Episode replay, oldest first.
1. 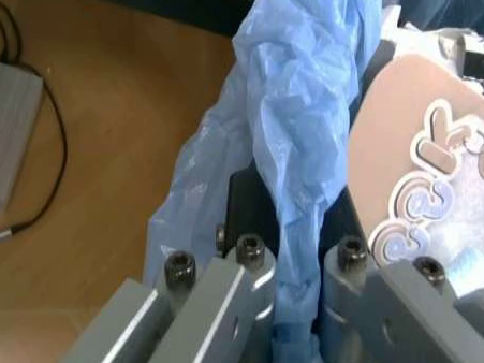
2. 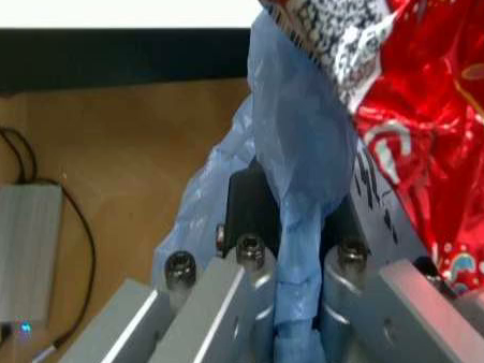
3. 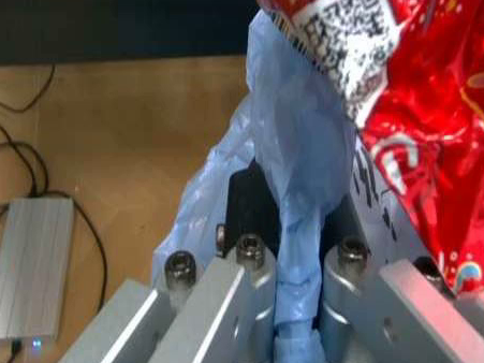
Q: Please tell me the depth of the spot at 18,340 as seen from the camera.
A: About 740 millimetres from the camera.
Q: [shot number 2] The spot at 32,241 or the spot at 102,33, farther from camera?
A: The spot at 32,241.
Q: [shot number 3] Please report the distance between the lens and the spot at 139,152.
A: Its depth is about 1034 millimetres.
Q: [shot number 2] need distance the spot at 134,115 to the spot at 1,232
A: I'd say 420 millimetres.
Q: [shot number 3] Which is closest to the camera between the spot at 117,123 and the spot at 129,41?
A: The spot at 129,41, I think.
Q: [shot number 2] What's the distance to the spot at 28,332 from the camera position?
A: Estimated at 765 millimetres.
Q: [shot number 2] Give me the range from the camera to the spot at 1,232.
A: Roughly 794 millimetres.
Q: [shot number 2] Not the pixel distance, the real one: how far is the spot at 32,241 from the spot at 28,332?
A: The distance is about 148 millimetres.
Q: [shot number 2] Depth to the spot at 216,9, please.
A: It's about 158 millimetres away.
